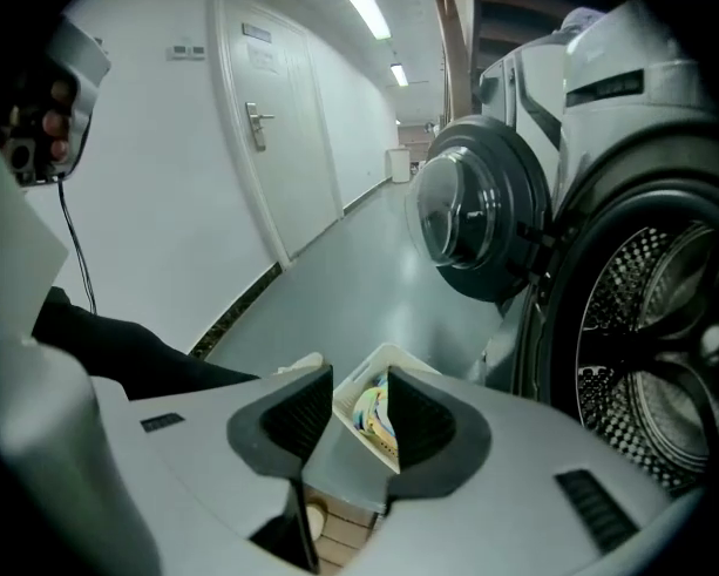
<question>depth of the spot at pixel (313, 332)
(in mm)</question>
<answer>794</answer>
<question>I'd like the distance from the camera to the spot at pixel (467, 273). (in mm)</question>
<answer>443</answer>
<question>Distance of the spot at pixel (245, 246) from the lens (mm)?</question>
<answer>947</answer>
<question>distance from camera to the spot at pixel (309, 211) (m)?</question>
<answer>1.431</answer>
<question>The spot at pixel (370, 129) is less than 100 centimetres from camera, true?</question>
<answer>No</answer>
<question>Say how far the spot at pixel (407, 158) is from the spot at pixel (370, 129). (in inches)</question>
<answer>50.0</answer>
